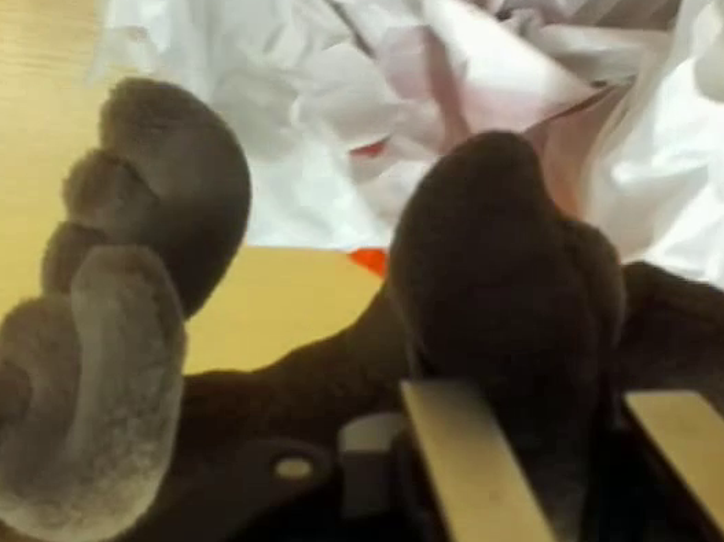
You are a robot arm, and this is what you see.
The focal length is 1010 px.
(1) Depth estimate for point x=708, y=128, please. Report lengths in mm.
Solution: 497mm
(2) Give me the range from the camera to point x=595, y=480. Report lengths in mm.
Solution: 146mm
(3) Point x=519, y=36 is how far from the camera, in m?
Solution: 0.477m
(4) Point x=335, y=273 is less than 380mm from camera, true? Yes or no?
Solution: no
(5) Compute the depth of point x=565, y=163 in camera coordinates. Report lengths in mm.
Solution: 508mm
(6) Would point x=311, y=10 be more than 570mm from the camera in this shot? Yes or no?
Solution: no
